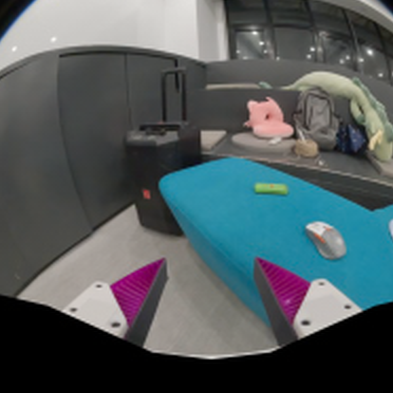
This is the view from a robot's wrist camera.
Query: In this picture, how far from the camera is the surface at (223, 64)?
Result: roughly 165.1 centimeters
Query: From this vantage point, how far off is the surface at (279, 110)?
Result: roughly 115.8 centimeters
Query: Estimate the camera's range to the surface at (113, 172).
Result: roughly 112.8 centimeters
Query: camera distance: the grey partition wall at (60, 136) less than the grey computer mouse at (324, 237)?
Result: no
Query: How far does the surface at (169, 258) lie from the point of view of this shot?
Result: roughly 92.5 centimeters
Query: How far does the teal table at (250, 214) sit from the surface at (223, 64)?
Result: roughly 191.0 centimeters
